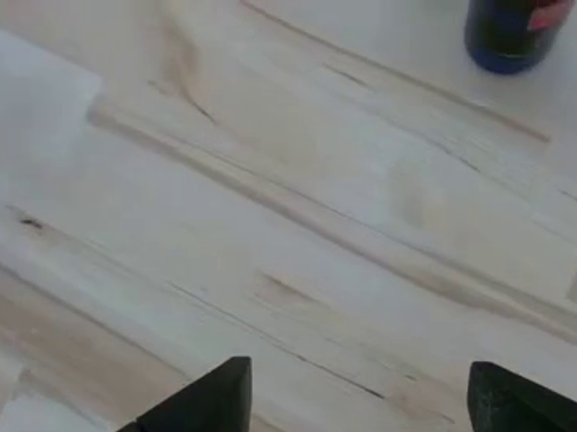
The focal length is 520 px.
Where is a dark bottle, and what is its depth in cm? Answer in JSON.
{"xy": [516, 29], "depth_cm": 17.1}
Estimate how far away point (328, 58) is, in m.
0.21
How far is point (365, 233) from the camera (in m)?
0.21
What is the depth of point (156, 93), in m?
0.23
